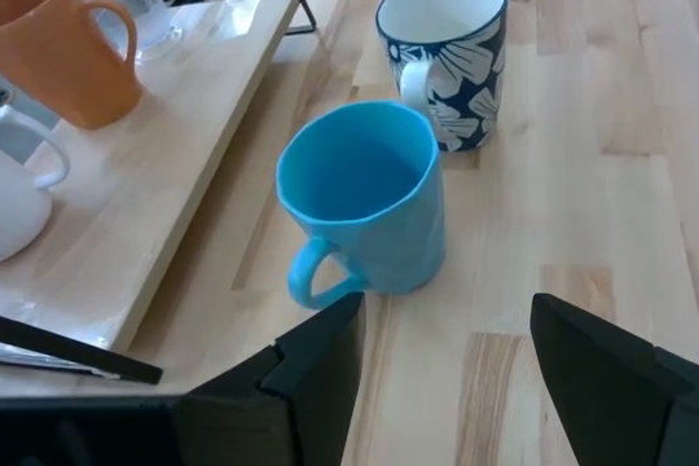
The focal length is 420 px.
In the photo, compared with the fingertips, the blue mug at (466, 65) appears higher.
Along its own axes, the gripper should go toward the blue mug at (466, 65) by 2.3 cm right and 6.7 cm up.
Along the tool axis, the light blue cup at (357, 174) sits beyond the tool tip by 17.7 cm.
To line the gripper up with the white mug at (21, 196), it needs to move 28.9 cm left.
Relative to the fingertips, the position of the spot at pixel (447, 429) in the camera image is lower.
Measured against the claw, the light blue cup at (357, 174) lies left.
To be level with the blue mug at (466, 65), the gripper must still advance 18.2 cm.
